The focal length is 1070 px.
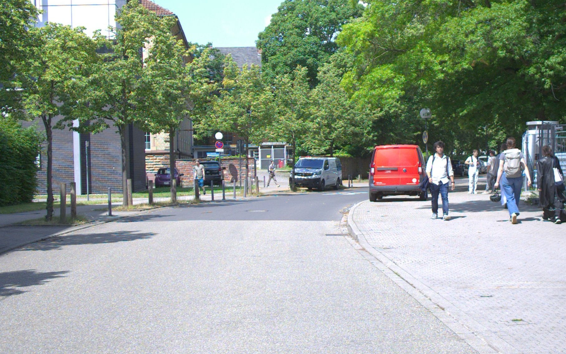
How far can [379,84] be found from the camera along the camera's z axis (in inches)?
1745

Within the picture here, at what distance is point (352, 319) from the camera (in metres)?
10.2

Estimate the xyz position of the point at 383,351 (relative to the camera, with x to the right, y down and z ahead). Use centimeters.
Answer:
(81, 138, 855)

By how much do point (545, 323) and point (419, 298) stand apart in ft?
7.25

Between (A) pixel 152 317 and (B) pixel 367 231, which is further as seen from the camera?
(B) pixel 367 231

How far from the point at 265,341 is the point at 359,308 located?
6.56ft

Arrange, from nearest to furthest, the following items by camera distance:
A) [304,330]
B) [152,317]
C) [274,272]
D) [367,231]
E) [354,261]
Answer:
[304,330]
[152,317]
[274,272]
[354,261]
[367,231]

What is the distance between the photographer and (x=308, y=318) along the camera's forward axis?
10.3 metres

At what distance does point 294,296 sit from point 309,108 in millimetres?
46112

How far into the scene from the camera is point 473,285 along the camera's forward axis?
12674 mm

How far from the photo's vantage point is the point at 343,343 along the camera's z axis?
29.4 feet

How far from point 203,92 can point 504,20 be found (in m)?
11.2

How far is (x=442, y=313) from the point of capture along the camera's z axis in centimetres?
1060

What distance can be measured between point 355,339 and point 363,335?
312 millimetres

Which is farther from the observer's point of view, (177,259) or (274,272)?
(177,259)

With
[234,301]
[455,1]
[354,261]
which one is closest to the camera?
[234,301]

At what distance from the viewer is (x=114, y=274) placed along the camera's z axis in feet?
46.8

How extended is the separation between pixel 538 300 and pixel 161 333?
4.15 meters

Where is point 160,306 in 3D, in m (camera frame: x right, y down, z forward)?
(-1.26, 1.33, 11.01)

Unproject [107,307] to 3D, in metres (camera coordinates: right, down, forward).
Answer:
(-1.80, 1.33, 10.96)

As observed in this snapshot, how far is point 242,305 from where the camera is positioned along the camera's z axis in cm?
1105

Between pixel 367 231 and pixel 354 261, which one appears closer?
pixel 354 261

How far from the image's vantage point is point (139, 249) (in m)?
18.6
